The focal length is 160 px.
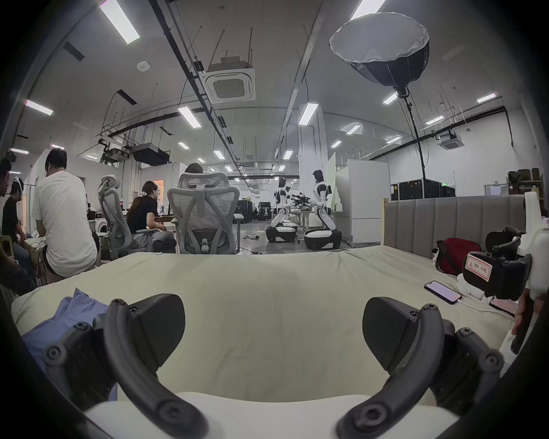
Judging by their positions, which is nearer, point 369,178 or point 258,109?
point 369,178

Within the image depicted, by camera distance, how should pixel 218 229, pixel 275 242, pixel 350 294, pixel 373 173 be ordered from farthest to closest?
1. pixel 275 242
2. pixel 373 173
3. pixel 218 229
4. pixel 350 294

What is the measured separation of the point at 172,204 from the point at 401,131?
9.613 m

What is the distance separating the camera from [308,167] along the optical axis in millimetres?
5804

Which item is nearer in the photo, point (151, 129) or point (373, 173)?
point (373, 173)

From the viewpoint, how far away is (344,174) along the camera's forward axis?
320.8 centimetres

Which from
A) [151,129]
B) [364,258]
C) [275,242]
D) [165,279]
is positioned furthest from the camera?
[151,129]

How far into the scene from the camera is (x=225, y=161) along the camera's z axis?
735.8cm

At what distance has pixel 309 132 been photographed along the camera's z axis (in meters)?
5.678

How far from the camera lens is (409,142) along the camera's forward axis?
15.802 feet

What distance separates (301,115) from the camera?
3.923m

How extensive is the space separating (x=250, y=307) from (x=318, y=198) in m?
2.708

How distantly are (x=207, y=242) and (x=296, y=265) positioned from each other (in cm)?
67.5

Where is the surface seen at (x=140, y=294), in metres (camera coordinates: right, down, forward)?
(-0.488, 0.272, 0.419)

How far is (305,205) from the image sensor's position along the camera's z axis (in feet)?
10.821

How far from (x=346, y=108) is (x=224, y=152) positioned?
580.6cm

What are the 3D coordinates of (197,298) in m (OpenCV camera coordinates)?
(-0.260, 0.264, 0.467)

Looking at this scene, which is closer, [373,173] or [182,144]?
[373,173]

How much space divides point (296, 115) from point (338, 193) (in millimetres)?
4054

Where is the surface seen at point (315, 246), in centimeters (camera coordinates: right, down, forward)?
(74.6, 48.9, 290.0)

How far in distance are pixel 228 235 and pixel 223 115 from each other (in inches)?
251.22

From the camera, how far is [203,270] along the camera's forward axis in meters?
0.731

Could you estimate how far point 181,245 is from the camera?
1.131 metres
